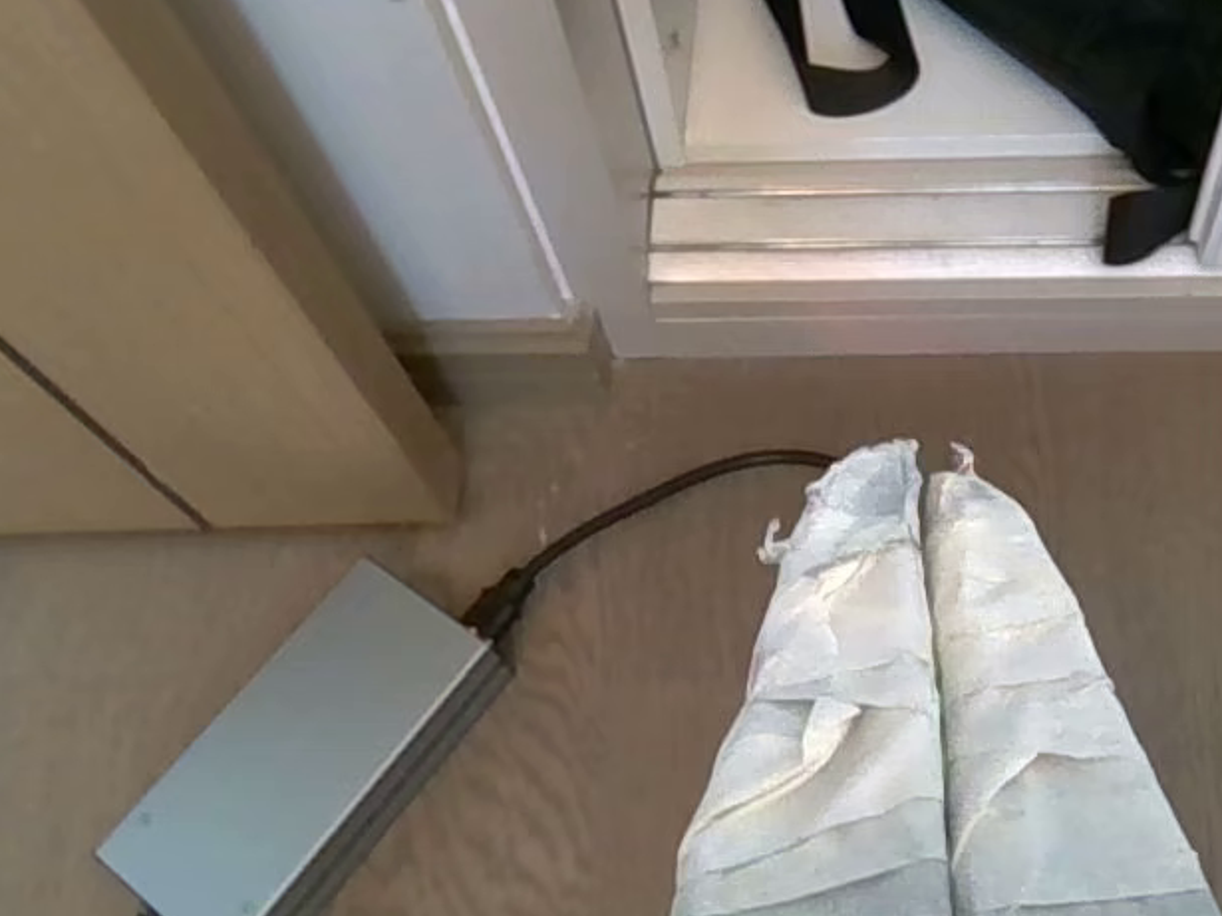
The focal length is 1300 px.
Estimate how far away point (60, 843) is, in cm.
77.4
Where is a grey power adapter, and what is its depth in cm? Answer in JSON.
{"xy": [239, 845], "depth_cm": 70.1}
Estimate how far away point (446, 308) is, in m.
0.794
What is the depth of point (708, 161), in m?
0.849
